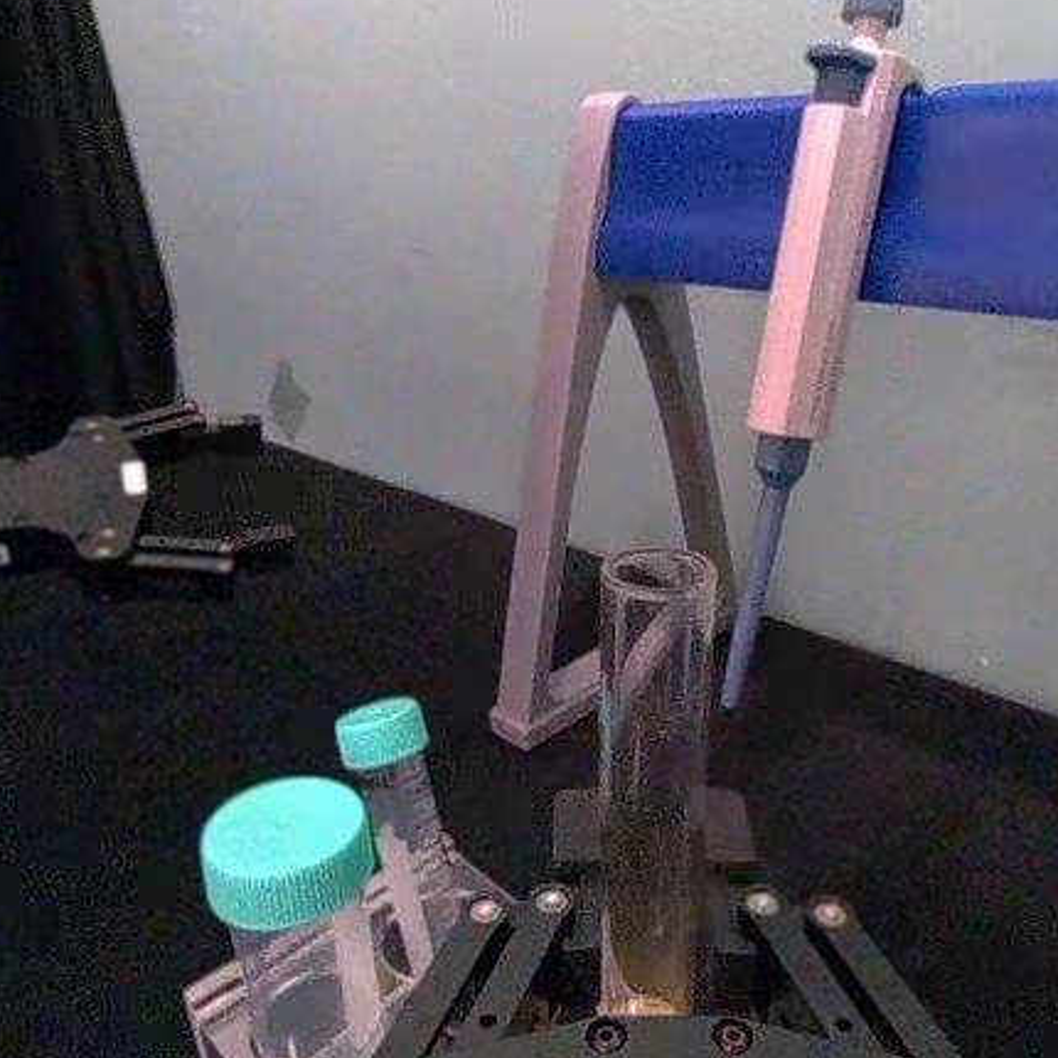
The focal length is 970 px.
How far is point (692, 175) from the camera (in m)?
0.364
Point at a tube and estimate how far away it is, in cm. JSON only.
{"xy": [655, 771], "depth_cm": 13.8}
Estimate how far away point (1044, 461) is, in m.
0.423
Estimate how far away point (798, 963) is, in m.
0.126
